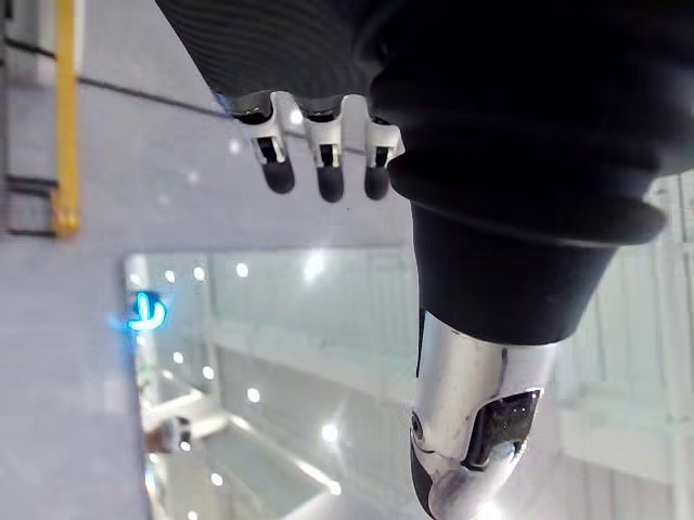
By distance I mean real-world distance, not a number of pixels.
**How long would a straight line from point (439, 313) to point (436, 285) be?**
40 millimeters

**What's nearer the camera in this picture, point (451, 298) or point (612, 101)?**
point (612, 101)

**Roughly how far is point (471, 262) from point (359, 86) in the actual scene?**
44 millimeters

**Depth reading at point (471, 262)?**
68 millimeters

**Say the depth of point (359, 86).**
69 millimeters

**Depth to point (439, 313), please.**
113 millimeters

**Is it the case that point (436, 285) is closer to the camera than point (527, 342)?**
yes

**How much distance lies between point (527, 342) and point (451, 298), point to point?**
44 millimeters

